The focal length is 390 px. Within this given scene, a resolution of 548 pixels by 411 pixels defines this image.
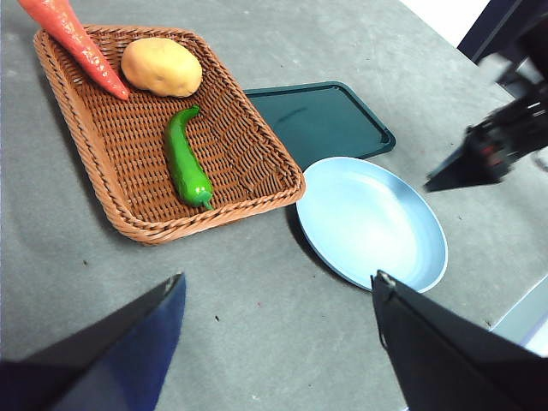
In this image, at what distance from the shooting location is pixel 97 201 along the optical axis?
1.236ft

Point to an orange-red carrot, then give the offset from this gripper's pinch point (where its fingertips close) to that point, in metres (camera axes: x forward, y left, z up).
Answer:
(75, 40), offset (0.270, 0.211, 0.198)

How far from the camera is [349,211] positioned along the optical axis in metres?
0.491

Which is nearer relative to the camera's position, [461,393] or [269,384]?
[461,393]

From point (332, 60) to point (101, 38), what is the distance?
423 millimetres

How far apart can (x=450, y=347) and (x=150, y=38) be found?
1.542 ft

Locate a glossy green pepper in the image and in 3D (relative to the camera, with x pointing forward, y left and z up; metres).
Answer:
[187, 163], at (0.391, 0.094, 0.043)

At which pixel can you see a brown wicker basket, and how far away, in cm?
[103,175], 32.4 cm

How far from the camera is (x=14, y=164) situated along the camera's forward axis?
371 millimetres

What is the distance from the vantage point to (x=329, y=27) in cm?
81.4

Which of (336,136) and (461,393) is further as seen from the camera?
(336,136)

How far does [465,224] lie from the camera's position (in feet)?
1.844

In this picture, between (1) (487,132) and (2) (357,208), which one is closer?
(1) (487,132)

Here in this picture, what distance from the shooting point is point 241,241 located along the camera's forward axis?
1.337 feet

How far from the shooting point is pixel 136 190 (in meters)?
0.386

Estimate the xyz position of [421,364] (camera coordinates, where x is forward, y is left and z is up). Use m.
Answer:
(0.097, -0.035, -0.039)

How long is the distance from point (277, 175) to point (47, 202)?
8.69 inches

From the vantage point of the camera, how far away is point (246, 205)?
35.2 cm

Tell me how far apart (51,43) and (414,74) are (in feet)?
2.216

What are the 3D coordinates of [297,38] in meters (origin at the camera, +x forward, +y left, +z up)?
(0.734, -0.032, 0.315)
